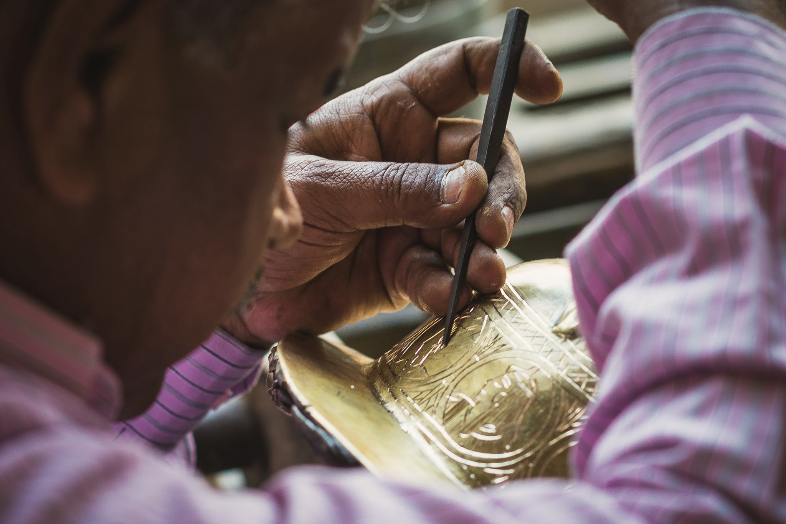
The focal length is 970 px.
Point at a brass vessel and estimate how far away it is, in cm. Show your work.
Position in the image: (453, 389)
Opposite edges: (297, 418), (592, 364)
Size in pixels = sqrt((592 - 297)^2 + (418 - 364)^2) = 300 px
Actual size ≈ 10.4 cm
Distance = focal length * actual size / size in pixels = 970 * 10.4 / 300 = 33.6 cm
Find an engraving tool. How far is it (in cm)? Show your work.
Position in the image: (489, 141)
Opposite edges: (445, 344), (520, 9)
Size in pixels = sqrt((520 - 445)^2 + (344 - 9)^2) = 343 px
Actual size ≈ 13.1 cm
Distance = focal length * actual size / size in pixels = 970 * 13.1 / 343 = 37.0 cm
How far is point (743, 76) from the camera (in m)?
0.290
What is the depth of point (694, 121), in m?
0.290
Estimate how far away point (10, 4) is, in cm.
24.7
